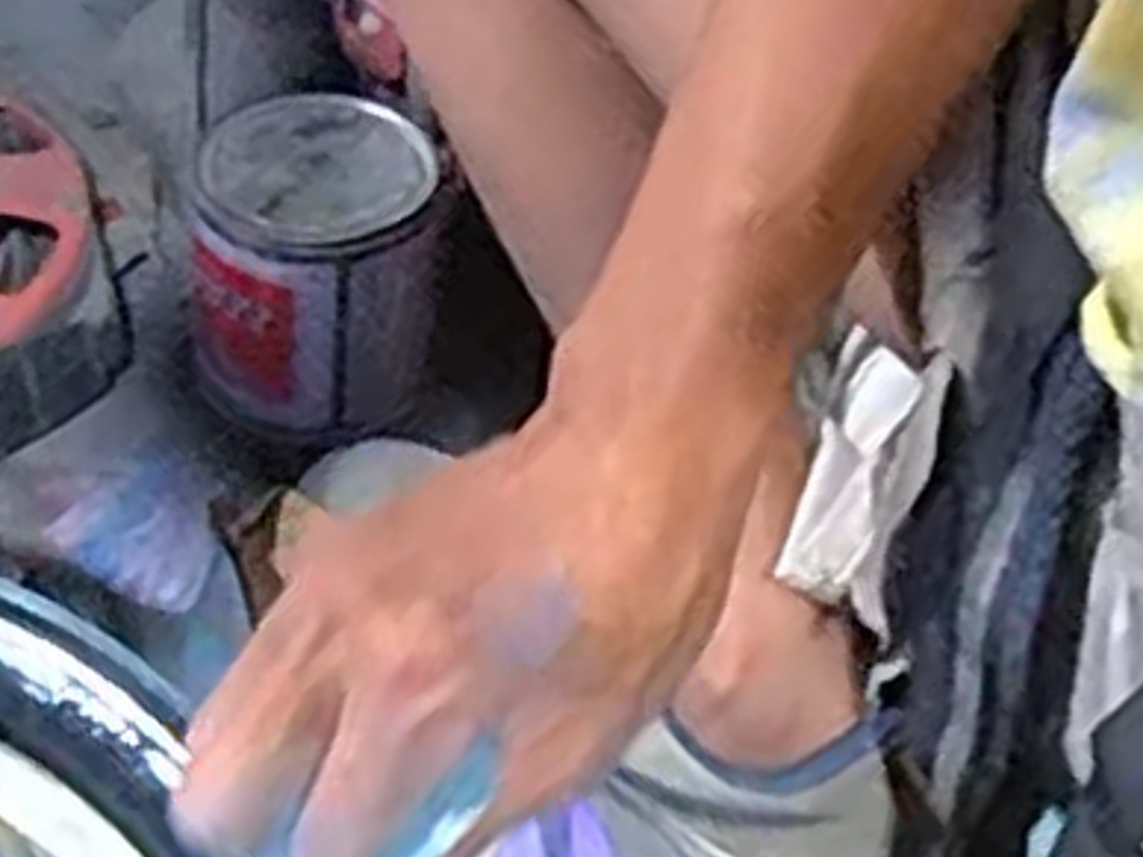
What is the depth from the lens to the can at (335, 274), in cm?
76.6
